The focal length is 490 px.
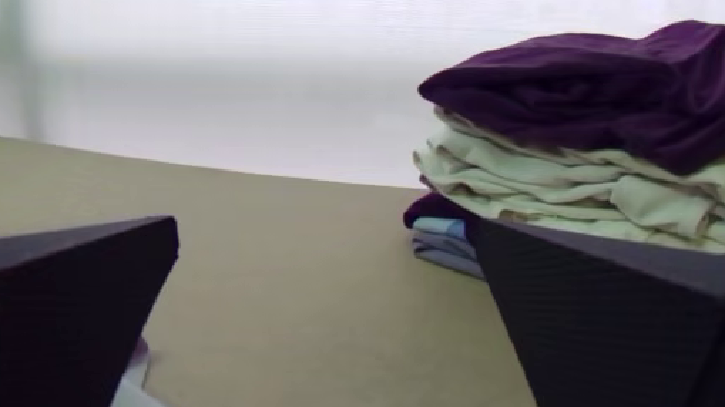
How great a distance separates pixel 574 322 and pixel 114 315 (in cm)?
7.9

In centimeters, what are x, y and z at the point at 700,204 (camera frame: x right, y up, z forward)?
(21.5, -1.2, 25.9)

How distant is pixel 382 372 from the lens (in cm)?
29.2

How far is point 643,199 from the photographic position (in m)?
0.29

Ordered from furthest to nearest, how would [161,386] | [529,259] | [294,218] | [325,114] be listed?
[325,114]
[294,218]
[161,386]
[529,259]

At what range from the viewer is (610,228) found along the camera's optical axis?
314 mm

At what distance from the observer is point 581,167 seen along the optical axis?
321 mm

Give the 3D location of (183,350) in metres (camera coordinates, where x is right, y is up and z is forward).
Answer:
(-0.113, -0.100, 0.295)

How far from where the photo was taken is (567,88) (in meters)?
0.32

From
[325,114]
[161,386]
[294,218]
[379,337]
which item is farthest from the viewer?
[325,114]

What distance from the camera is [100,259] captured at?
74 millimetres

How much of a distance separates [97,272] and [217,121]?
655 mm

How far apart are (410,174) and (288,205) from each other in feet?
0.66

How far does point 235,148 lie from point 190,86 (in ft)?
0.38

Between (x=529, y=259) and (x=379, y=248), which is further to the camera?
(x=379, y=248)

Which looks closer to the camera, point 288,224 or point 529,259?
point 529,259

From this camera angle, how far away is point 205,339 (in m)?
0.31

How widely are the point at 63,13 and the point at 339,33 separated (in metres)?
0.50

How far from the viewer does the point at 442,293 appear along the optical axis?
373 mm

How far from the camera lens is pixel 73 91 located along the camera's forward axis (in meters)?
0.73

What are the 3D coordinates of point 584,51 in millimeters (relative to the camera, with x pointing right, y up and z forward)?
(160, 101, 311)

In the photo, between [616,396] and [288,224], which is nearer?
[616,396]

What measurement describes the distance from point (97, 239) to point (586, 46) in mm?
360
